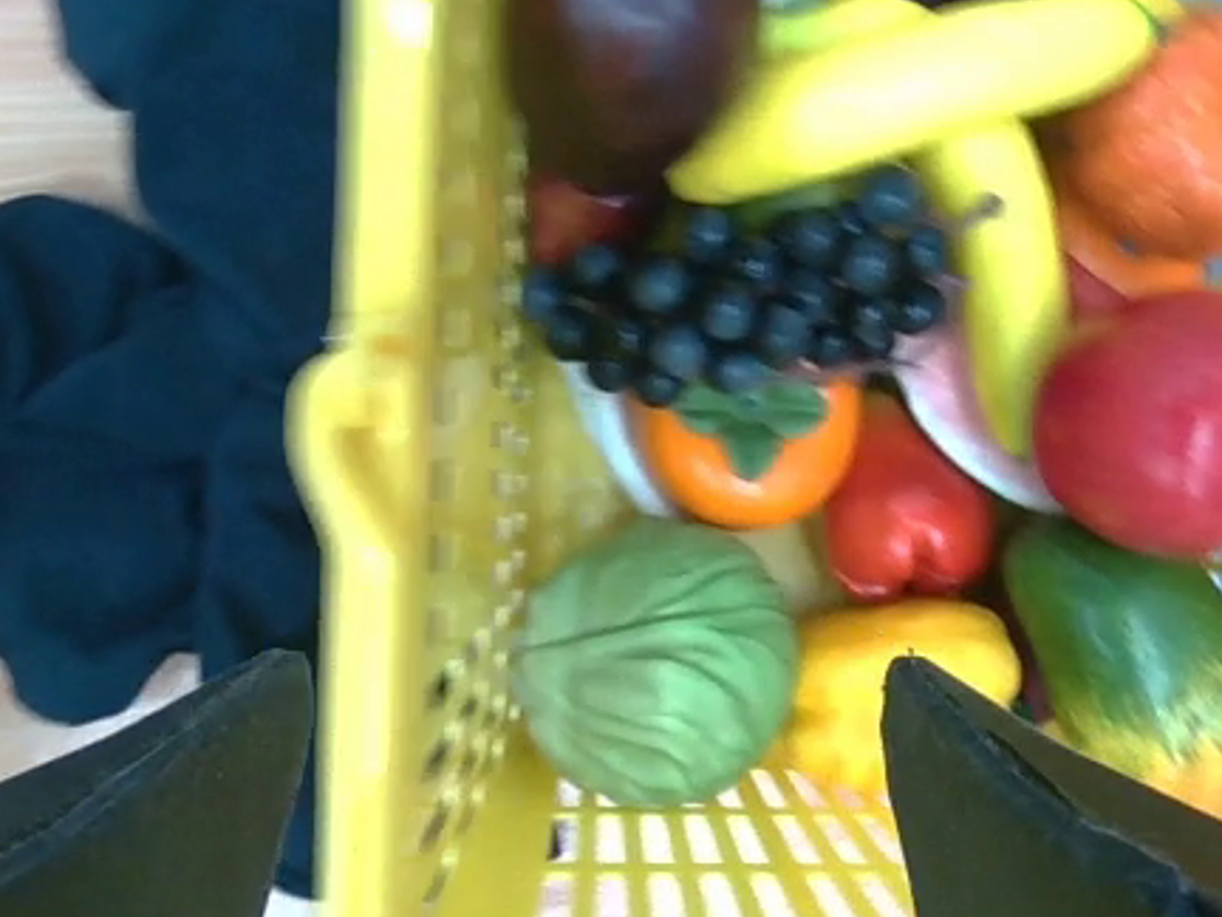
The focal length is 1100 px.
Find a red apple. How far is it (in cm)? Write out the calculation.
Location: (1172, 431)
Endpoints: (1160, 552), (1187, 293)
Apparent size = √((1187 − 1160)² + (552 − 293)²) = 260 px
Actual size ≈ 7.6 cm
Distance from the camera = focal length × actual size ÷ apparent size = 1100 × 7.6 ÷ 260 = 32.2 cm
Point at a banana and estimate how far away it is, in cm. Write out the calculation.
Location: (827, 114)
Endpoints: (889, 28), (924, 142)
Apparent size = √((924 − 889)² + (142 − 28)²) = 119 px
Actual size ≈ 3.5 cm
Distance from the camera = focal length × actual size ÷ apparent size = 1100 × 3.5 ÷ 119 = 32.4 cm
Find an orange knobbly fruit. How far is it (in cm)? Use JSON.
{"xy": [1197, 157], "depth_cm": 34.0}
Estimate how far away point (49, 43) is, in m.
0.417
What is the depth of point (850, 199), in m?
0.348
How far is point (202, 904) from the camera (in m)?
0.114
